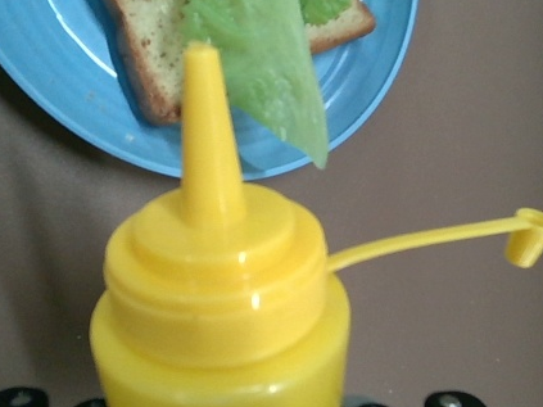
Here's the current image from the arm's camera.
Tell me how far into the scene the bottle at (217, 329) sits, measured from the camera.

8 cm.

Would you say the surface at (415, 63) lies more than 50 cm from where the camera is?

No.

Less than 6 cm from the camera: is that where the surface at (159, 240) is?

No.

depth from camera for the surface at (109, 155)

20 cm.

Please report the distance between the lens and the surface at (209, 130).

8 cm.

